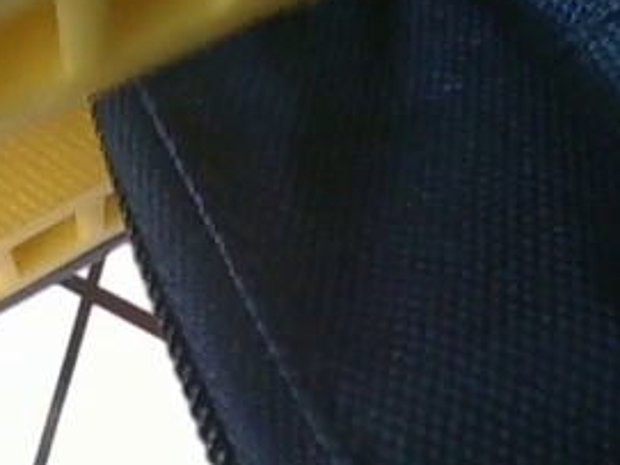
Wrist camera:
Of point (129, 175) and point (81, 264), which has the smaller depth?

point (129, 175)

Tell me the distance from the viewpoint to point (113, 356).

around 18.3cm

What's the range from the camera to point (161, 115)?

around 7.7cm

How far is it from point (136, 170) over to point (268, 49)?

around 1.6cm

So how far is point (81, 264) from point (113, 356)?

around 8.3cm

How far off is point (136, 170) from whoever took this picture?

around 7.8cm

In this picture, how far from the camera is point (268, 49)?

around 8.0cm

